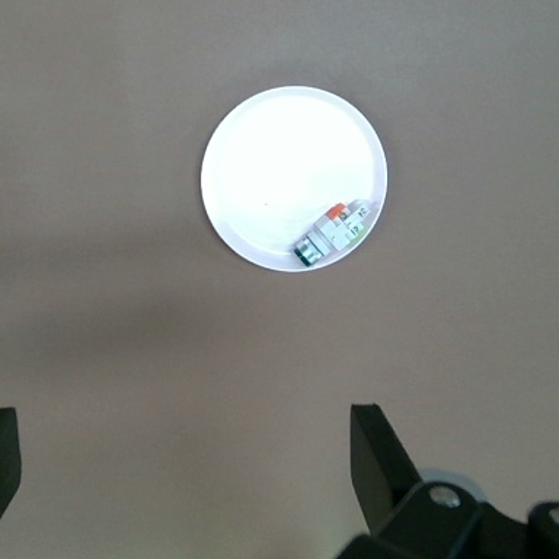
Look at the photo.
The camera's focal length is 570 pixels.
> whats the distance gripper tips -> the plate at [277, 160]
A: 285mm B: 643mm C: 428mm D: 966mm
C
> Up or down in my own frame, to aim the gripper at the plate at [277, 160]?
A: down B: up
B
